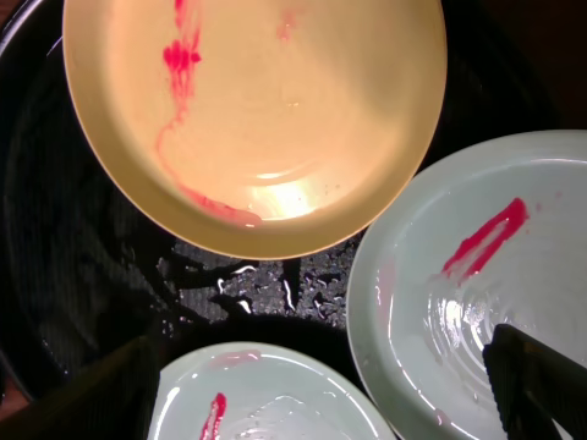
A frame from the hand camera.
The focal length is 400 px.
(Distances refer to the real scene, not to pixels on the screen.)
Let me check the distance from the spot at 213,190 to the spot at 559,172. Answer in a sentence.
The distance separating the spot at 213,190 and the spot at 559,172 is roughly 0.173 metres.

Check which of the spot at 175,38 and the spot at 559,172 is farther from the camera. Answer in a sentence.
For the spot at 175,38 versus the spot at 559,172, the deeper object is the spot at 175,38.

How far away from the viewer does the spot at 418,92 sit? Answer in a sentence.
The range from the camera to the spot at 418,92 is 0.176 metres.

